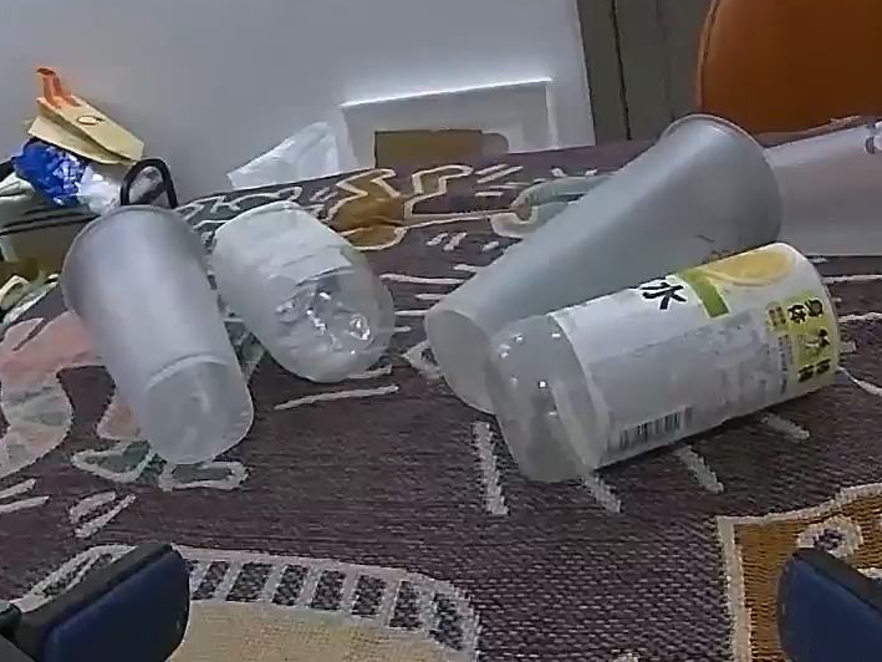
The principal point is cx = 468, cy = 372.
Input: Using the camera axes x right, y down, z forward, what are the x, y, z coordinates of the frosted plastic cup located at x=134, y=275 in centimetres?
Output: [-16.7, -2.8, 43.7]
